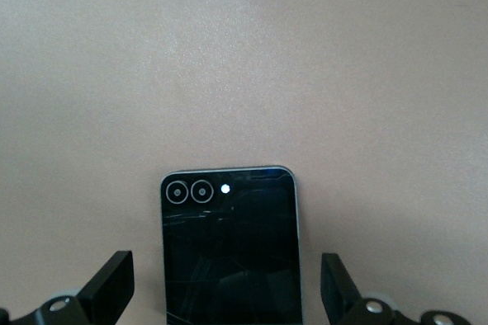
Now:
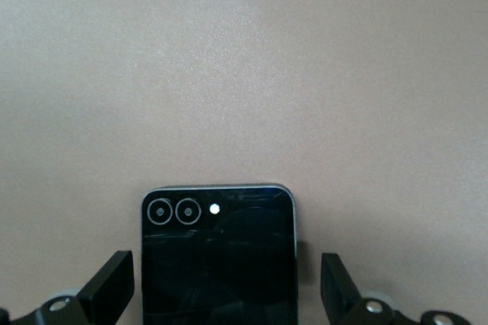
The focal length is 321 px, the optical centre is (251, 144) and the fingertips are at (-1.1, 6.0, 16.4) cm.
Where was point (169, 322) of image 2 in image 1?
[188, 288]
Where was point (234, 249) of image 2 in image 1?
[242, 227]
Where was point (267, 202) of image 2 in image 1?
[272, 181]
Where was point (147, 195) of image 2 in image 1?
[165, 178]
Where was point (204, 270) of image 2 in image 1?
[216, 244]
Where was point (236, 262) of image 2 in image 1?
[245, 235]
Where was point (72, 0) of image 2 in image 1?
[88, 3]
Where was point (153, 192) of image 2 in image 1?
[170, 175]
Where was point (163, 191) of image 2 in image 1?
[179, 174]
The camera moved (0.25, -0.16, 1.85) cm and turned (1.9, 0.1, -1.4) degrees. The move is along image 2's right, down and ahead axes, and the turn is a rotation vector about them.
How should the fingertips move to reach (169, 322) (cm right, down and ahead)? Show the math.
Match in image 1: (188, 288)
Lens distortion: small
Corrected for the turn = (188, 288) rotated by (-1.9, -0.1, 1.4) degrees = (183, 299)
Disparity in y = 299 - 322 = -23 px
Pixels from centre = 299 - 144 = 155 px
Depth = (focal length * move down - pixels from centre * move ahead) / disparity = (321 * (-0.16) - 155 * 1.85) / (-23) = (-51.36 - 286.75) / (-23) = -338.11 / (-23) = 14.7 cm
Right of the camera = (x - centre x) * depth / focal length = (169 - 251) * 14.7 / 321 = -3.8 cm
Down from the camera = (y - centre y) * depth / focal length = (322 - 144) * 14.7 / 321 = 8.2 cm
From the fingertips = (right, down, depth) - fingertips = (-3.8, 8.2, 14.7) - (-1.1, 6.0, 16.4) = (-2.7, 2.2, -1.7) cm
Between the fingers? no
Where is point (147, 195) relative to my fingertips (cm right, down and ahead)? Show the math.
Match in image 1: (165, 178)
Lens distortion: small
Corrected for the turn = (165, 178) rotated by (-1.9, -0.1, 1.4) degrees = (163, 187)
Disparity in x = 163 - 147 = 16 px
Pixels from centre = 163 - 251 = -88 px
Depth = (focal length * move right - pixels from centre * move ahead) / disparity = (321 * 0.25 - (-88) * 1.85) / 16 = (80.25 - (-162.8)) / 16 = 243.05 / 16 = 15.2 cm
Right of the camera = (x - centre x) * depth / focal length = (147 - 251) * 15.2 / 321 = -4.9 cm
Down from the camera = (y - centre y) * depth / focal length = (195 - 144) * 15.2 / 321 = 2.4 cm
From the fingertips = (right, down, depth) - fingertips = (-4.9, 2.4, 15.2) - (-1.1, 6.0, 16.4) = (-3.8, -3.6, -1.2) cm
Between the fingers? no
